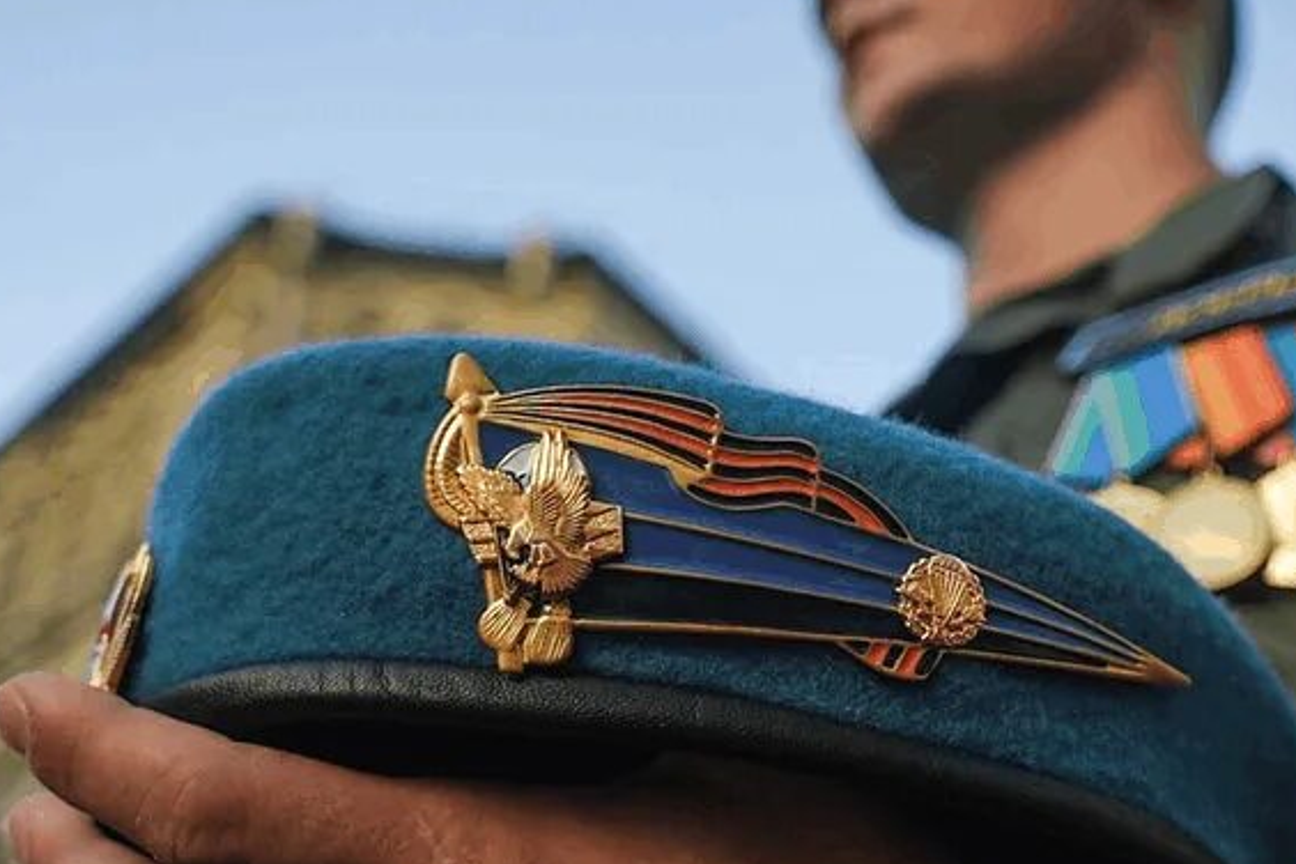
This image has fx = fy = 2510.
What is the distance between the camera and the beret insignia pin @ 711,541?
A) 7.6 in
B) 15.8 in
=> B) 15.8 in
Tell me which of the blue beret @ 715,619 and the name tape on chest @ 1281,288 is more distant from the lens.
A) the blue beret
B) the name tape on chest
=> B) the name tape on chest
